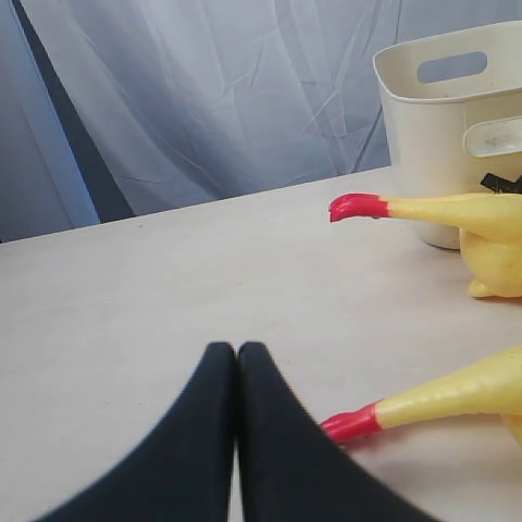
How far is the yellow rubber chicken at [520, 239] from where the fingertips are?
It measures 33.0 centimetres.
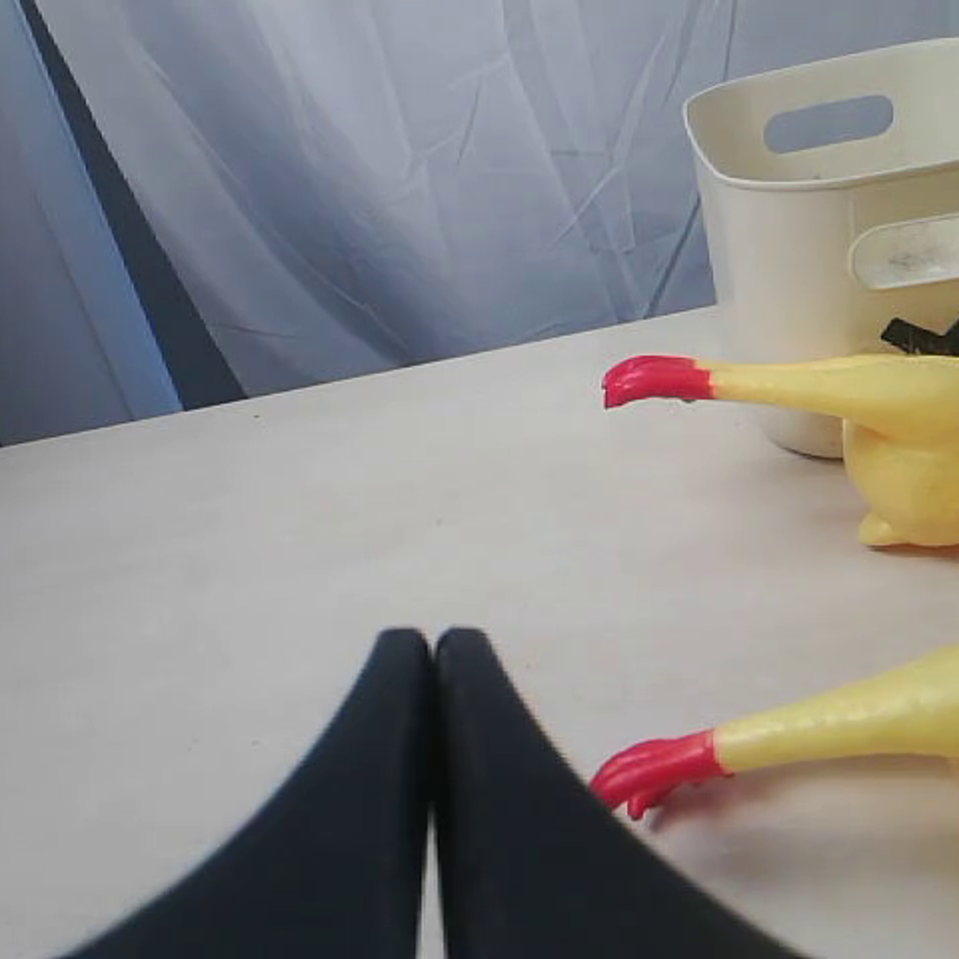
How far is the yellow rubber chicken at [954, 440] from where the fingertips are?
It measures 33.0 centimetres.
